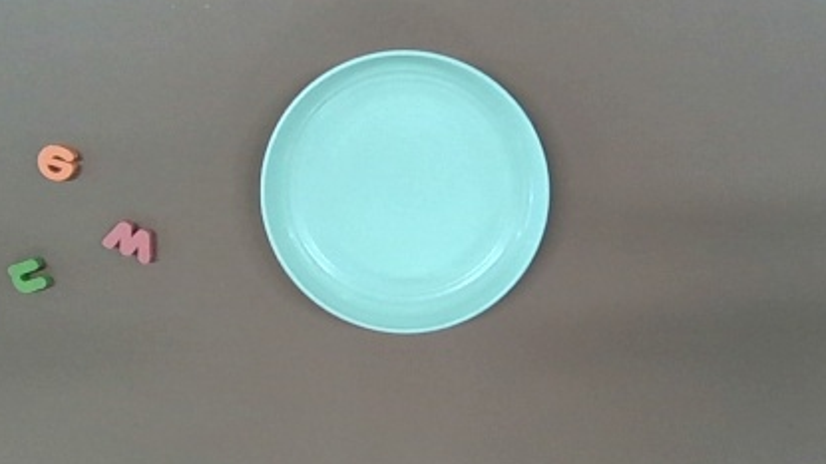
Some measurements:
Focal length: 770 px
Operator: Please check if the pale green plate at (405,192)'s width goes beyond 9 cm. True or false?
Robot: true
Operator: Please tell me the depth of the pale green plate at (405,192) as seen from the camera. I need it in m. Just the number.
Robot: 0.552
